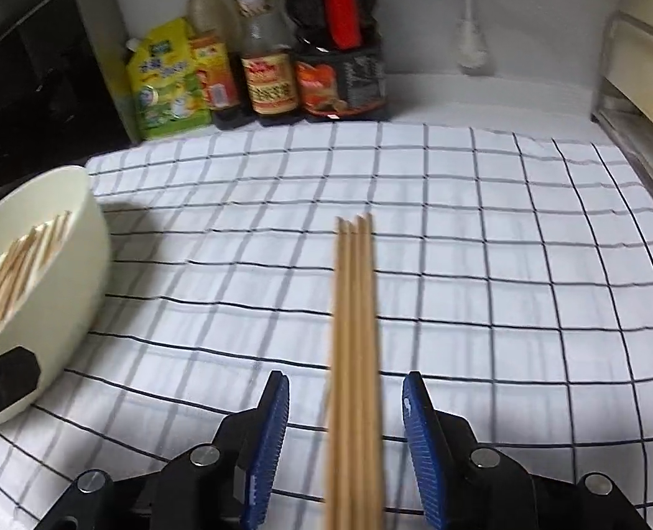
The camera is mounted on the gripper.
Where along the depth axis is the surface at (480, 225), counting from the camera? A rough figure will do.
approx. 29 centimeters

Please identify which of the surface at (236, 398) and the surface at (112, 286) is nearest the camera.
the surface at (236, 398)

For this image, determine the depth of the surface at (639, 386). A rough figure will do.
approx. 16 centimeters

